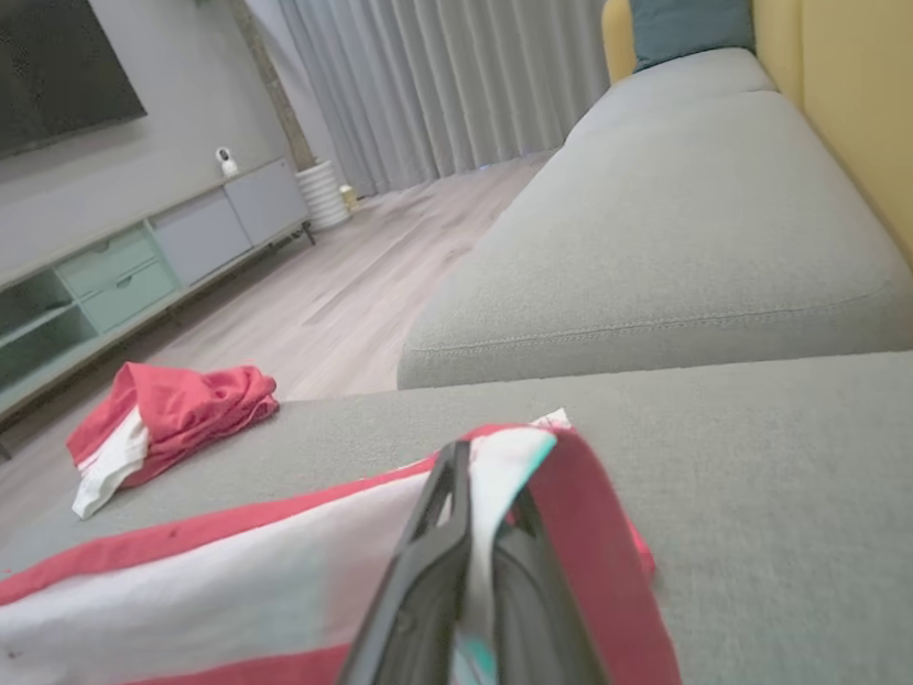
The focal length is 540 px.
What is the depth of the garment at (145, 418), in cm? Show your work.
Actual size ≈ 19.1 cm
Opposite edges: (73, 459), (239, 366)
Apparent size = √((239 - 73)² + (459 - 366)²) = 190 px
Distance from the camera = focal length × actual size / apparent size = 540 × 19.1 / 190 = 54.3 cm
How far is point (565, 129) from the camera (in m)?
3.385
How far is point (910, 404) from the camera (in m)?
0.284
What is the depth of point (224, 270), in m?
2.621
